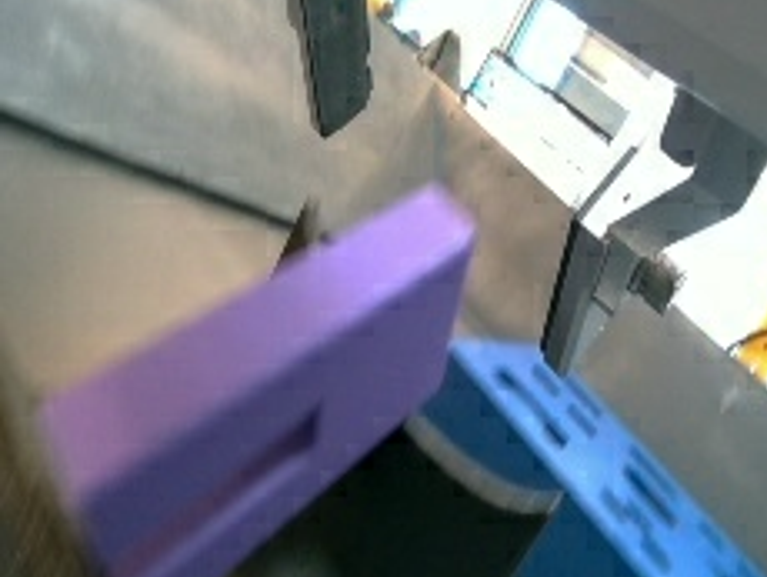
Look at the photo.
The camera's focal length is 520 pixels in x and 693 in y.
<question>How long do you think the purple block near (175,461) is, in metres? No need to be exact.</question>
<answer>approx. 0.10 metres</answer>
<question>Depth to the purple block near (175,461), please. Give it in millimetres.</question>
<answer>approx. 96 millimetres</answer>
